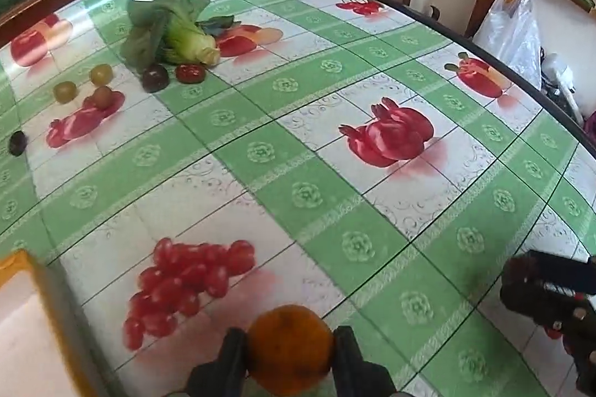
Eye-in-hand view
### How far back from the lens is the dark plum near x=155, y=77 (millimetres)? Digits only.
265

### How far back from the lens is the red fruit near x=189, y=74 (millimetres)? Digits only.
270

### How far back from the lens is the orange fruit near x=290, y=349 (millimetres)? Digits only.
103

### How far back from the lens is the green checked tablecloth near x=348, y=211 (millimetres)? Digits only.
219

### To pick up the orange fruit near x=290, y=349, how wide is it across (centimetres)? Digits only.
2.7

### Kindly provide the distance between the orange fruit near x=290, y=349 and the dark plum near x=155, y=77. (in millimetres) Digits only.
276

